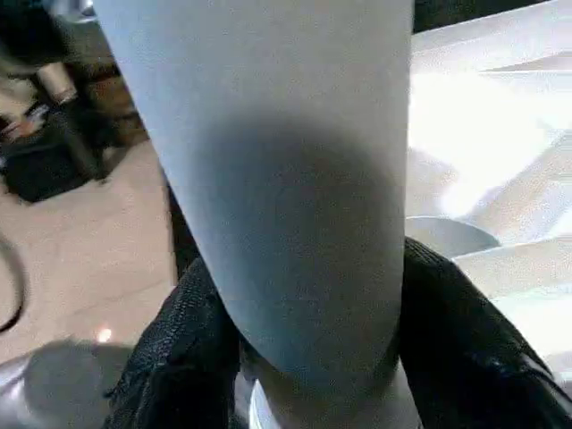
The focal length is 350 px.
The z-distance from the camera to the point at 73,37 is 8.5 inches.
